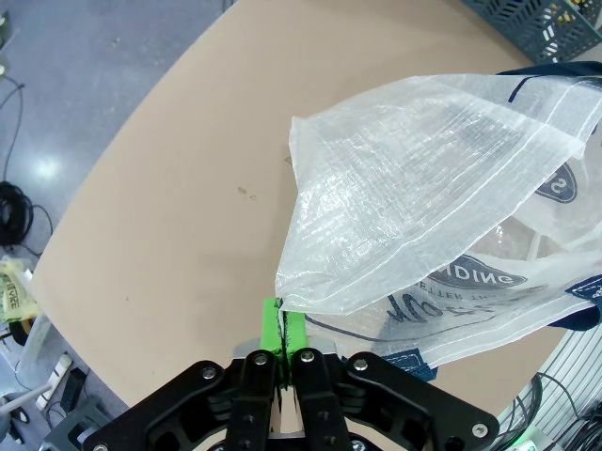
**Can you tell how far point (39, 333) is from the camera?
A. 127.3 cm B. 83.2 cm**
A

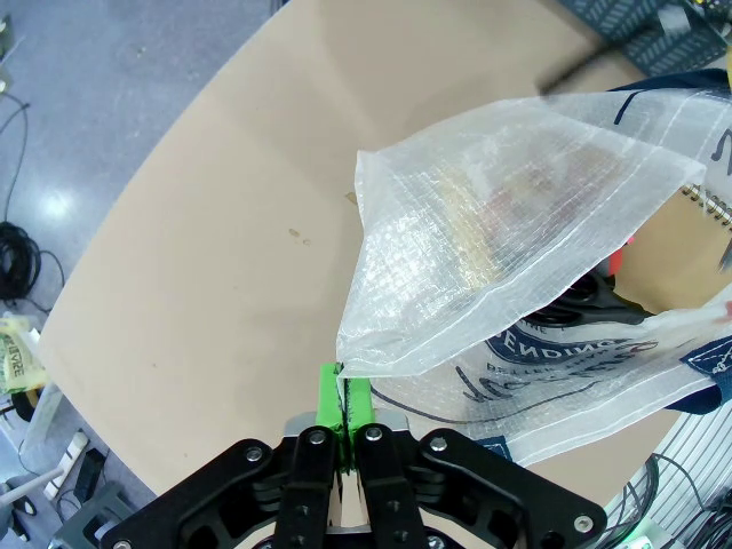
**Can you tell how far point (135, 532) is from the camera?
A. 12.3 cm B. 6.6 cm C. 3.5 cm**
B

